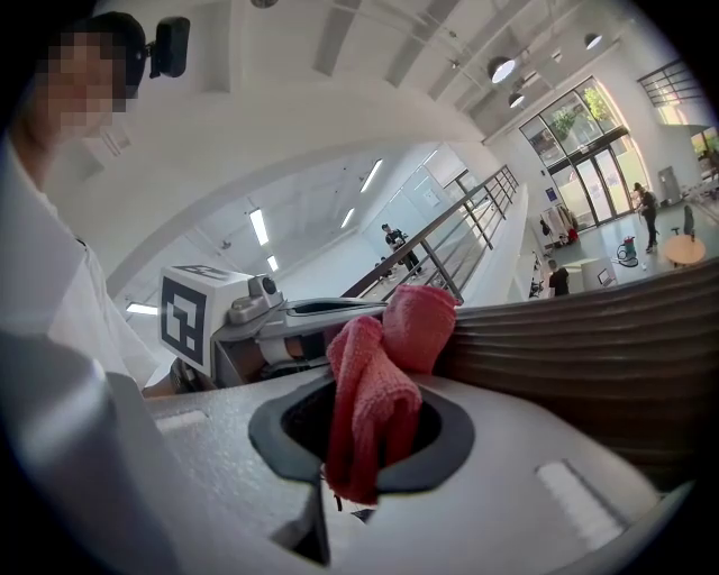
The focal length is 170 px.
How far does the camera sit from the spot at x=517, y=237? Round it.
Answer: Approximately 8 ft.
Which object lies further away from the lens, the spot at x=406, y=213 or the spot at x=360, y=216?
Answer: The spot at x=360, y=216.
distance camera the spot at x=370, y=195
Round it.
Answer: Approximately 19 ft.
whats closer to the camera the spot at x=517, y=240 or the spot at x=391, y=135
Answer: The spot at x=391, y=135.
